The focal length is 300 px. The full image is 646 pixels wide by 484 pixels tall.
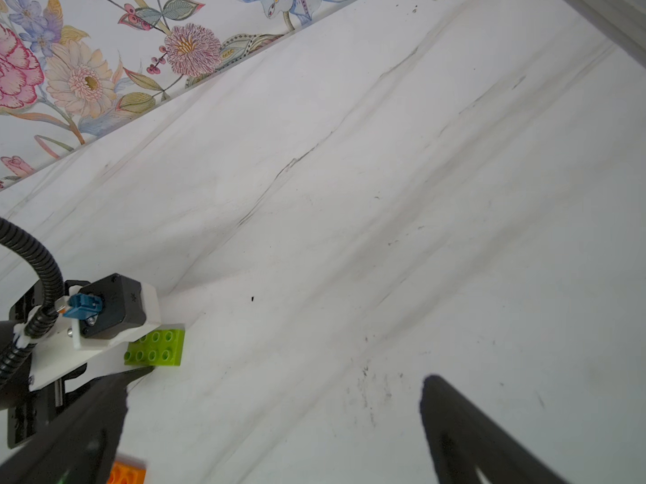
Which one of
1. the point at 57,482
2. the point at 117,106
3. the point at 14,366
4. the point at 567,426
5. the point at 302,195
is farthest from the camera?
the point at 117,106

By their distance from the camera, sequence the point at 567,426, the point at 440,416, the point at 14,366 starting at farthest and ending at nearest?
1. the point at 567,426
2. the point at 14,366
3. the point at 440,416

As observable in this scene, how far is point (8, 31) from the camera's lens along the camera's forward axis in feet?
1.115

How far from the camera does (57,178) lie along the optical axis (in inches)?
18.28

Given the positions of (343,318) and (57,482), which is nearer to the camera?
(57,482)

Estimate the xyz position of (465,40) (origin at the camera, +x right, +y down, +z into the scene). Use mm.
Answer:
(145, -198, 335)

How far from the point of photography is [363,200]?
11.60 inches

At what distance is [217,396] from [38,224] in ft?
1.459

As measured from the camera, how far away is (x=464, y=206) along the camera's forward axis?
10.59 inches

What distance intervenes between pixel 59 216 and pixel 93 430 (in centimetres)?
51.0

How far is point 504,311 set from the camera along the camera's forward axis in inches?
9.23

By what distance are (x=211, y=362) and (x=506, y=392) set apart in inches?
8.79

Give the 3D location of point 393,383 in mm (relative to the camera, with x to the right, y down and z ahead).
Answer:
(48, 94, 232)

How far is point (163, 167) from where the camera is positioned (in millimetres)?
396

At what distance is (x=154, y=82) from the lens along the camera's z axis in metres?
0.461

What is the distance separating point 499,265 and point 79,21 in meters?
0.572

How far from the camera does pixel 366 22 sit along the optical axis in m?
0.392

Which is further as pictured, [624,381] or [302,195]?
[302,195]

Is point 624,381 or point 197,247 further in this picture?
point 197,247

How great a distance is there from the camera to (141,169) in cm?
40.9

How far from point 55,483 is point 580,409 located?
256 mm

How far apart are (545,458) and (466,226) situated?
5.55 inches

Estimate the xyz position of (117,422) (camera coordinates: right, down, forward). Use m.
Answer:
(-0.063, 0.052, 0.086)
